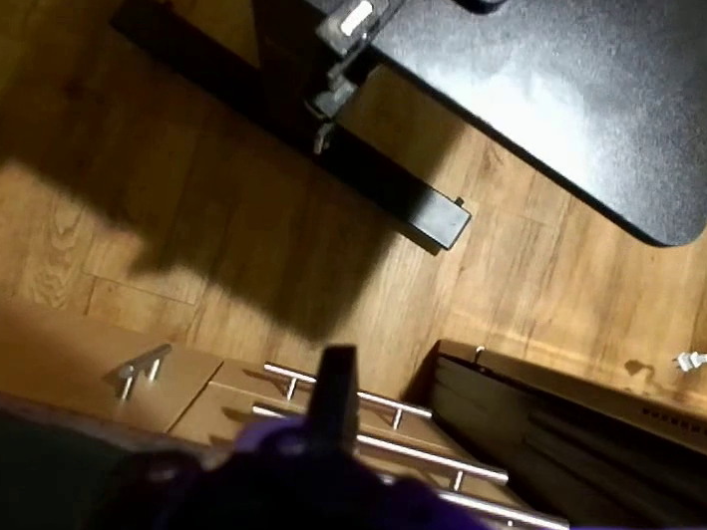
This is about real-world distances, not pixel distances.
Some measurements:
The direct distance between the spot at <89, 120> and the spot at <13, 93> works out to twelve centimetres.
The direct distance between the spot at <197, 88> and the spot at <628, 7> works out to ninety-three centimetres.
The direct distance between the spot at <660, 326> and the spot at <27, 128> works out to one hundred eleven centimetres.
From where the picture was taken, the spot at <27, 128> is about one hundred nineteen centimetres away.
